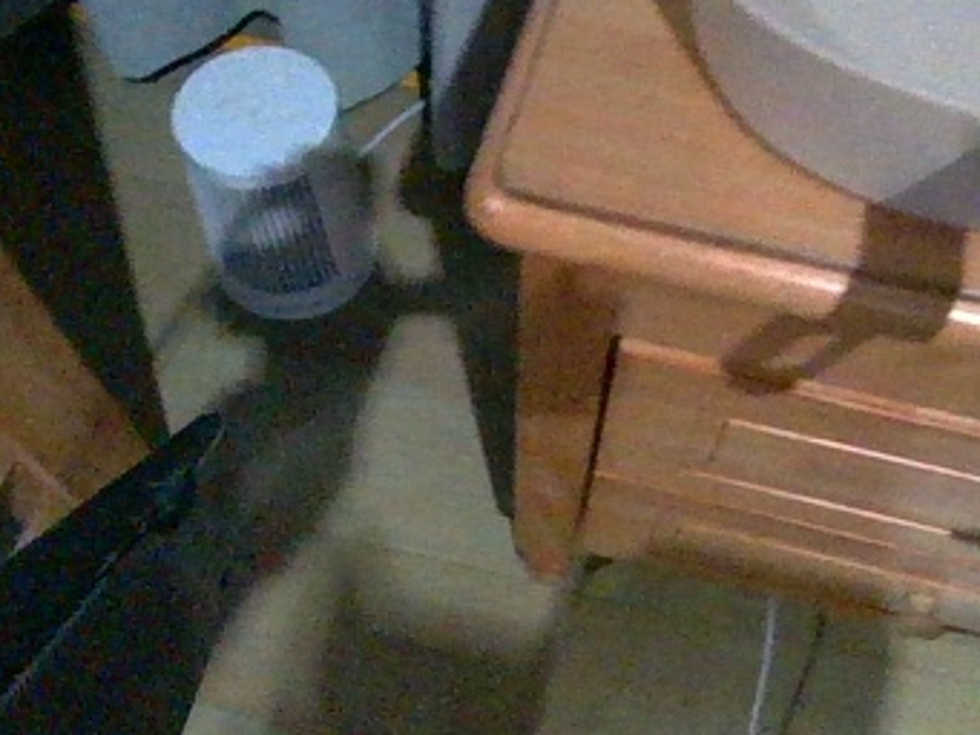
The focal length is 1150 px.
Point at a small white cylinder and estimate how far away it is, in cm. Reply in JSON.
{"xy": [280, 182], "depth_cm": 73.7}
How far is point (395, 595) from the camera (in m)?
0.76
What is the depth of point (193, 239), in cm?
90.0
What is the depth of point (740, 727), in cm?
73.1
